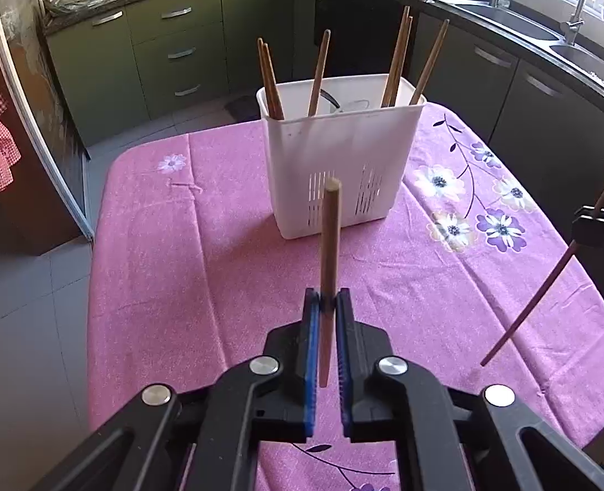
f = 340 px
[request] what depth is the spot at pixel (471, 101) at
Tell me briefly.
[reply] Looks like 92.0 centimetres.
[request] Would you say the spot at pixel (232, 158) or the spot at pixel (466, 40) is farther from the camera? Tell me briefly.
[reply] The spot at pixel (466, 40) is further.
[request] For the log: distance between the spot at pixel (471, 101) and the spot at pixel (319, 183)? Tell me briefly.
[reply] That's roughly 89.1 centimetres.
[request] How much farther away does the spot at pixel (212, 183) sit than the spot at pixel (319, 183)? Tell me briefly.
[reply] The spot at pixel (212, 183) sits 12.0 centimetres further back.
[request] Estimate the true distance between the spot at pixel (212, 183) and the spot at pixel (232, 158). Tell me briefly.
[reply] Around 5.6 centimetres.
[request] Estimate the distance between the camera and the spot at pixel (236, 390). Tell me briefly.
[reply] Close to 7.5 centimetres.
